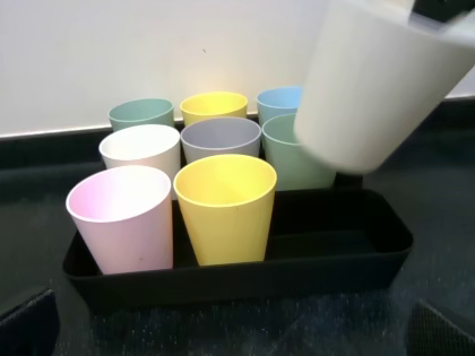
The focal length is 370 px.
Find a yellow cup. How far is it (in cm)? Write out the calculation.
Pixel: (224, 184)
Edges: (223, 154), (231, 263)
Size in pixels = sqrt((231 - 223)^2 + (263 - 154)^2) = 109 px
Actual size: about 8.4 cm
Distance = focal length * actual size / size in pixels = 370 * 8.4 / 109 = 28.5 cm
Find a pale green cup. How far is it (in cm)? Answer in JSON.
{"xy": [302, 173], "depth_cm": 32.1}
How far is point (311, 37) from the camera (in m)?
0.432
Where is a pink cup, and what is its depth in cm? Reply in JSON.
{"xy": [119, 200], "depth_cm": 29.4}
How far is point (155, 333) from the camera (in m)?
0.266
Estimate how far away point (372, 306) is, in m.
0.269
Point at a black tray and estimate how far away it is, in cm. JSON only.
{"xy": [339, 240], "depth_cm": 32.8}
